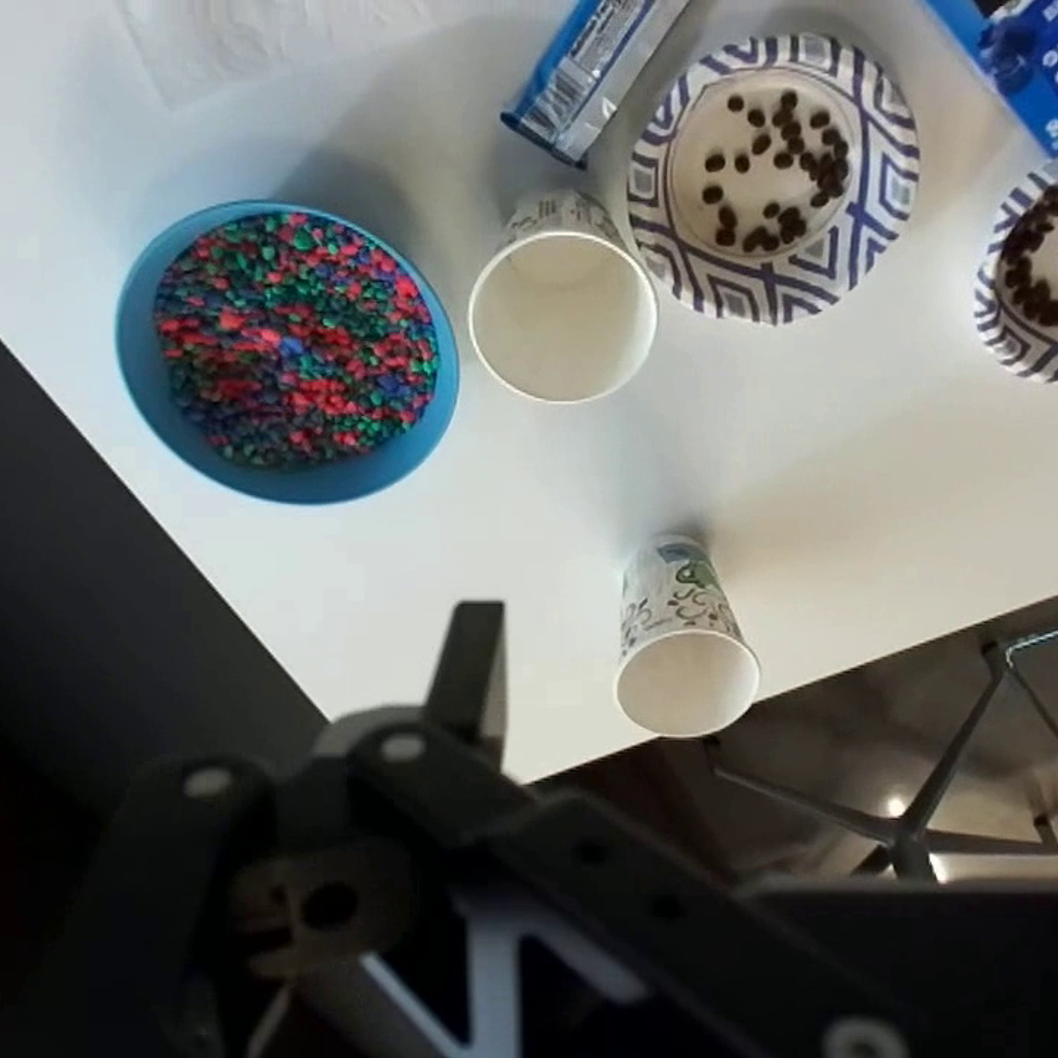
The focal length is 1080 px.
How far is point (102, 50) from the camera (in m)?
0.530
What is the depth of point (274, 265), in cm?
56.3
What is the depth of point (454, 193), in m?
0.580
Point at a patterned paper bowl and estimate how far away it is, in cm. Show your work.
Pixel: (891, 182)
Edge pixels: (626, 179), (917, 179)
Apparent size = 917 - 626 = 291 px
True size ≈ 14.9 cm
Depth = focal length · true size / apparent size = 1080 · 14.9 / 291 = 55.3 cm
